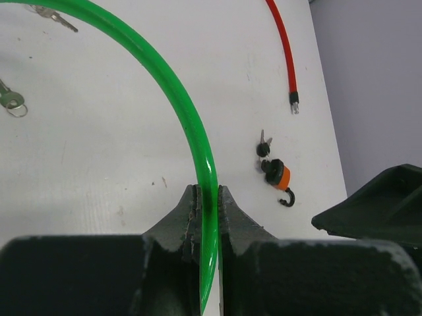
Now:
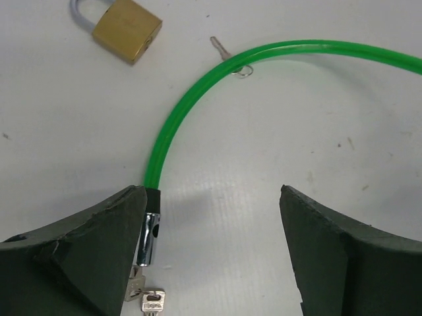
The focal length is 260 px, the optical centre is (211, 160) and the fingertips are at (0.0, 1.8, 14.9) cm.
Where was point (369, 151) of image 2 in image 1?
[181, 189]
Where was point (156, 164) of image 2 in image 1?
out of view
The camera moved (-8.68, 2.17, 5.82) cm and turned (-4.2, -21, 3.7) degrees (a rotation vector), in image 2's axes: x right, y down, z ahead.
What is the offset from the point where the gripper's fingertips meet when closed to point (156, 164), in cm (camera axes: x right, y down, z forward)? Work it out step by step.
Same point in image 1: out of view, so can't triangulate
Depth ≈ 21.4 cm
Right of the camera = (x − centre x) × depth / focal length = (156 − 211) × 21.4 / 260 = -4.5 cm
Down from the camera = (y − centre y) × depth / focal length = (164 − 160) × 21.4 / 260 = 0.3 cm
Offset = (right, down, depth) − fingertips = (-4.5, 0.3, 21.4) − (0.0, 1.8, 14.9) = (-4.5, -1.5, 6.5) cm
Between the fingers? no
